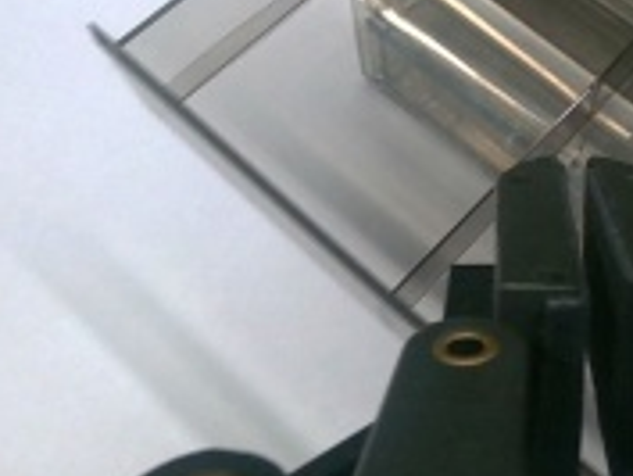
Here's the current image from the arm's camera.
Estimate depth: the surface at (280, 352). Answer in cm. A rough figure will do. Return JSON. -> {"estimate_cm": 23}
Estimate depth: the surface at (119, 320). Answer in cm. A rough figure will do. Return JSON. -> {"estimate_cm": 24}
Estimate depth: the surface at (334, 137). Answer in cm. A rough figure will do. Return JSON. -> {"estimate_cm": 25}
Estimate depth: the surface at (416, 409). Answer in cm. A rough figure will do. Return JSON. -> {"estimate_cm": 6}
Estimate depth: the surface at (134, 356). Answer in cm. A rough figure will do. Return JSON. -> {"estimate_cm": 24}
Estimate depth: the surface at (16, 80). Answer in cm. A rough figure will do. Return JSON. -> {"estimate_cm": 28}
Tell me if the surface at (534, 202) is nearer to the camera than 20 centimetres. Return JSON. -> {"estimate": true}
Please estimate how far the surface at (334, 137) lies from the surface at (16, 80). Answer in cm. A rough figure will do. Return JSON. -> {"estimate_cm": 11}
